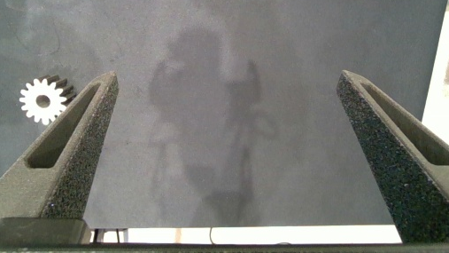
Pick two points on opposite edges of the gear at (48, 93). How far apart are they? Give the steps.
Actual size ~ 5.4 cm
Opposite edges: (26, 115), (63, 79)
Size in the image = sqrt((63 - 26)**2 + (115 - 79)**2) = 52 px
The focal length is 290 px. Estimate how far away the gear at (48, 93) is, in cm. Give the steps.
Depth = focal length * actual size / size in the image = 290 * 5.4 / 52 = 30.1 cm
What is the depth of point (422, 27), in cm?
34.3
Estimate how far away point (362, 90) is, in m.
0.11
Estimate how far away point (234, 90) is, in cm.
34.9
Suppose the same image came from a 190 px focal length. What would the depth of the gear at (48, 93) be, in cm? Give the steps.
Depth = focal length * actual size / size in the image = 190 * 5.4 / 52 = 19.7 cm
